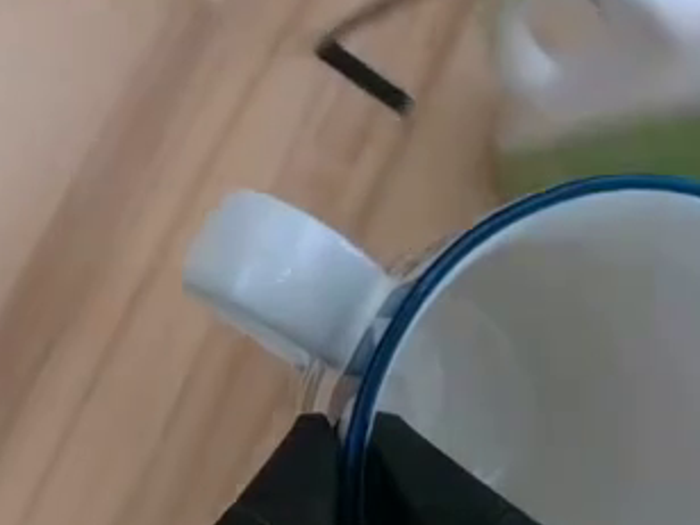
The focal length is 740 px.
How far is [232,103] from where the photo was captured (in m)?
0.357

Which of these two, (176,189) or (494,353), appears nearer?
(494,353)

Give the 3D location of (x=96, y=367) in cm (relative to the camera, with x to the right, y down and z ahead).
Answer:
(-11.6, 4.8, 32.7)

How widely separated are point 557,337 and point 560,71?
0.088 m

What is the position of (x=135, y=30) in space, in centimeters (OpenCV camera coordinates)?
(-9.8, -10.5, 33.7)

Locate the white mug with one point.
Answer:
(630, 426)

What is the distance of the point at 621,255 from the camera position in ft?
0.432

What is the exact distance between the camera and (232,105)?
1.173ft

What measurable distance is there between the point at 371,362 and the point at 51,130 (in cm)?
26.8

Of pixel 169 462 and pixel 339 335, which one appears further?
pixel 169 462

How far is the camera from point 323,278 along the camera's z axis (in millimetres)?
107

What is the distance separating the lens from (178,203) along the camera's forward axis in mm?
345

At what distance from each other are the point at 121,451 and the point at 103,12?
0.200m

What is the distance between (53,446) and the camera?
0.318 m

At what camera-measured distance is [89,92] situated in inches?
12.89

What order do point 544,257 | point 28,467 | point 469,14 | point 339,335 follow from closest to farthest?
point 339,335 → point 544,257 → point 28,467 → point 469,14

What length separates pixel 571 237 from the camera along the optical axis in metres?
0.132

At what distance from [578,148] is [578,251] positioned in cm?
6.4
